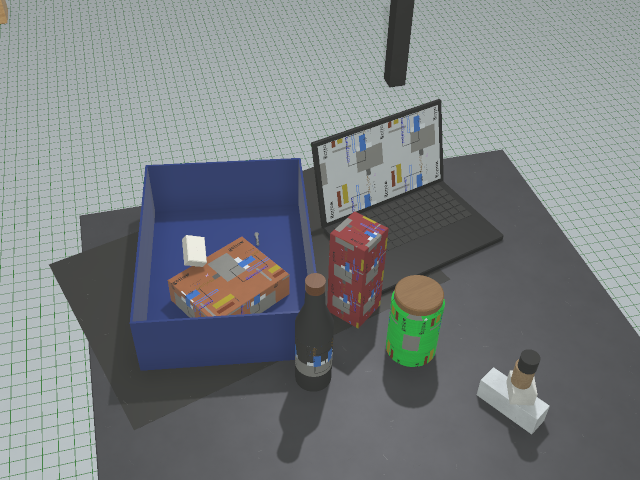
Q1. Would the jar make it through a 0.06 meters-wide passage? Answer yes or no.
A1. No

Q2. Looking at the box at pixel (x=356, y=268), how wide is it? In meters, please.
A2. 0.10 meters

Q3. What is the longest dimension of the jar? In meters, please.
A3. 0.15 meters

